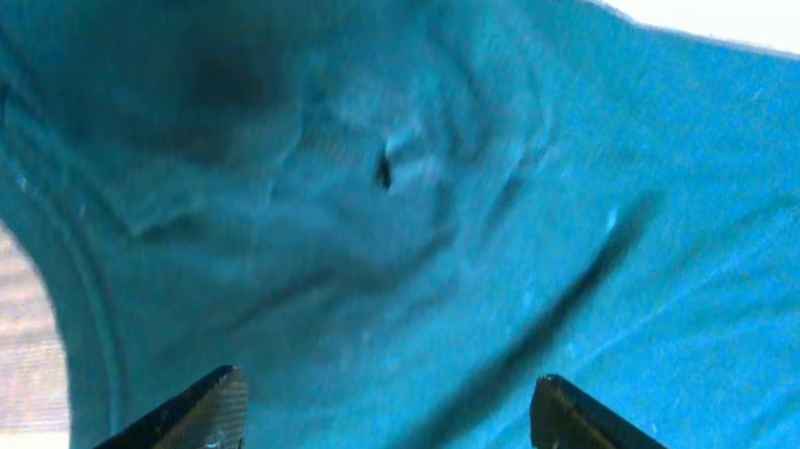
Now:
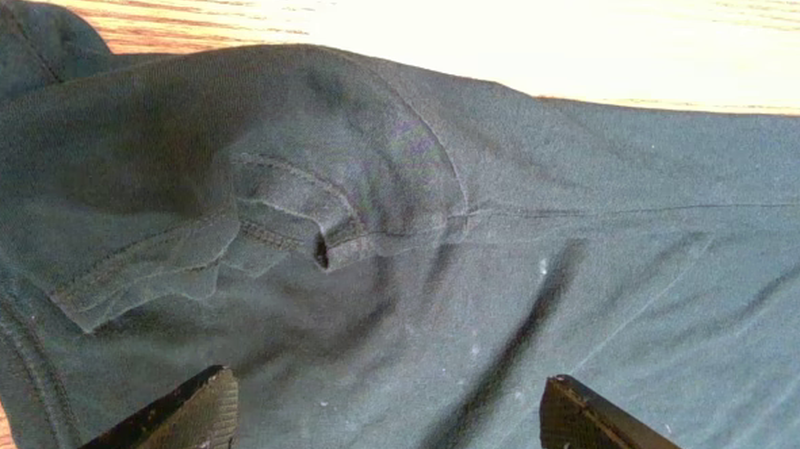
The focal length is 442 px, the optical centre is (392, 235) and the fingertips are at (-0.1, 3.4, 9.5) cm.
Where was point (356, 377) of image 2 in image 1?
[402, 313]
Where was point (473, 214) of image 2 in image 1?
[551, 146]
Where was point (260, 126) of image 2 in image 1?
[335, 26]
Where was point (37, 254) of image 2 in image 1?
[90, 145]
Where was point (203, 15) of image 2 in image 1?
out of view
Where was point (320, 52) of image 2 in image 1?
out of view
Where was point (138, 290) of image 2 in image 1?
[190, 193]
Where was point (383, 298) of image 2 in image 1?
[441, 231]
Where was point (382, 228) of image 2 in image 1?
[450, 153]
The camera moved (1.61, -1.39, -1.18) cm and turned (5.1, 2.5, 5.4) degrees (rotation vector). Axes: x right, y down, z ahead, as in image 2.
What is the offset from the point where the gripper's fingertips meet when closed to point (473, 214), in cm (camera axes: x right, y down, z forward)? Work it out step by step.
Match in image 1: (551, 146)
Lens distortion: small
Corrected for the turn = (551, 146) rotated by (-5.1, -2.5, -5.4) degrees = (520, 174)
Disparity in x = 520 - 473 = 47 px
Pixels from centre = 520 - 392 = 128 px
Depth = (focal length × move right - pixels from centre × move ahead) / disparity = (442 × 1.61 - 128 × (-1.18)) / 47 = (711.62 - (-151.04)) / 47 = 862.66 / 47 = 18.4 cm
Right of the camera = (x - centre x) × depth / focal length = (473 - 392) × 18.4 / 442 = 3.4 cm
Down from the camera = (y - centre y) × depth / focal length = (214 - 235) × 18.4 / 442 = -0.9 cm
From the fingertips = (right, down, depth) - fingertips = (3.4, -0.9, 18.4) - (-0.1, 3.4, 9.5) = (3.5, -4.3, 8.9) cm
Between the fingers? no
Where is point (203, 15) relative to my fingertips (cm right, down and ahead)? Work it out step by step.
Match in image 1: out of view, so can't triangulate
Depth ≈ 14.3 cm
Right of the camera = (x - centre x) × depth / focal length = (203 - 392) × 14.3 / 442 = -6.1 cm
Down from the camera = (y - centre y) × depth / focal length = (15 - 235) × 14.3 / 442 = -7.1 cm
From the fingertips = (right, down, depth) - fingertips = (-6.1, -7.1, 14.3) - (-0.1, 3.4, 9.5) = (-6.0, -10.5, 4.8) cm
Between the fingers? no
